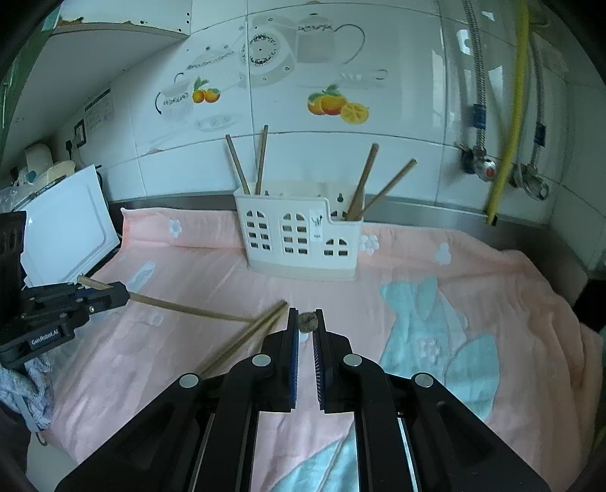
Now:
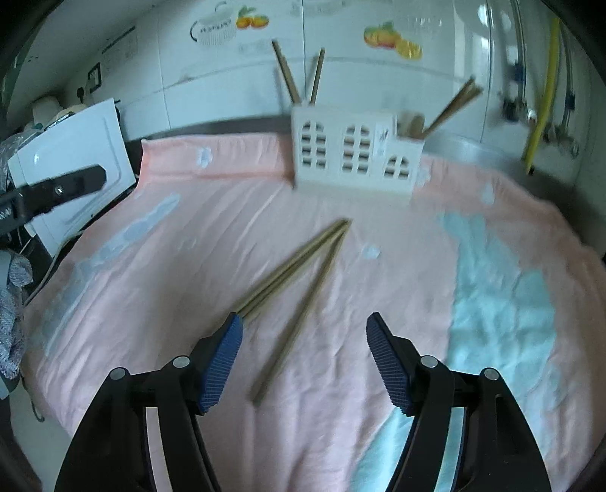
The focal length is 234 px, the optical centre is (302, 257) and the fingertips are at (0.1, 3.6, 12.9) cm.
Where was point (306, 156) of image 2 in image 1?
[252, 239]
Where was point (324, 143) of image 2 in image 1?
[266, 229]
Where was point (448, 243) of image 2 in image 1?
[383, 320]
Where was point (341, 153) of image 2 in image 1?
[282, 238]
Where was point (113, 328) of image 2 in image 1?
[103, 384]
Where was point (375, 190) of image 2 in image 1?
[318, 268]
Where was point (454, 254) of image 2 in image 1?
[386, 332]
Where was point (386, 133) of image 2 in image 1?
[321, 218]
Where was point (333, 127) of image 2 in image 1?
[271, 215]
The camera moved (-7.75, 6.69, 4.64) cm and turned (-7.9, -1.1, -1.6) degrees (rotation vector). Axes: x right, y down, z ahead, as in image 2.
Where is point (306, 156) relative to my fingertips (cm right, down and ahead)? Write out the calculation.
Same point in image 1: (252, 239)
Lens distortion: too large to triangulate
Estimated depth ≈ 32.3 cm
Right of the camera ≈ 0.6 cm
Down from the camera ≈ -15.0 cm
From the fingertips = (right, down, depth) − fingertips = (0.6, -15.0, 32.3) − (0.1, 3.6, 12.9) = (0.5, -18.6, 19.4) cm
Between the fingers? no
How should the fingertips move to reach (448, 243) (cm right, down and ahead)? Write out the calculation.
Same point in image 1: (383, 320)
Lens distortion: too large to triangulate
Estimated depth ≈ 26.7 cm
Right of the camera ≈ 19.5 cm
Down from the camera ≈ -1.8 cm
From the fingertips = (right, down, depth) − fingertips = (19.5, -1.8, 26.7) − (0.1, 3.6, 12.9) = (19.4, -5.4, 13.8) cm
Between the fingers? no
